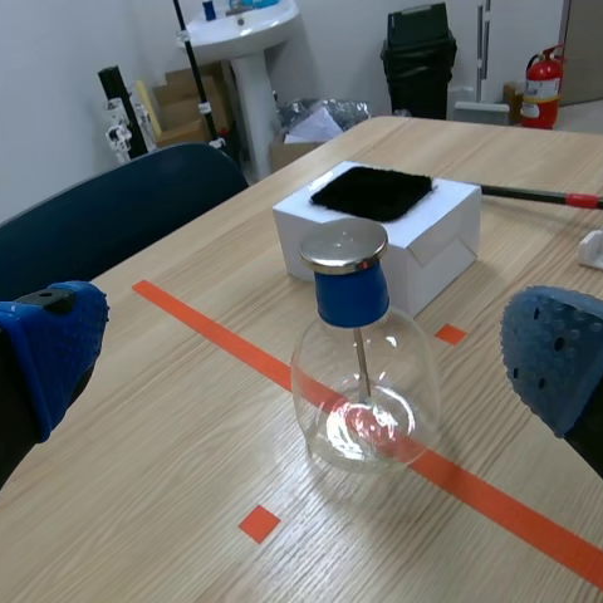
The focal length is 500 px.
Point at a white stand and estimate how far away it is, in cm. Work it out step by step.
Pixel: (259, 107)
Edges: (244, 119), (277, 112)
Size in pixels = √((277 − 244)² + (119 − 112)²) = 34 px
True size ≈ 16.6 cm
Depth = focal length × true size ÷ size in pixels = 500 × 16.6 ÷ 34 = 244.1 cm
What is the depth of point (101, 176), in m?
0.677
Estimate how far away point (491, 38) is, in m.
2.283
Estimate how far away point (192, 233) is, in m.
0.649
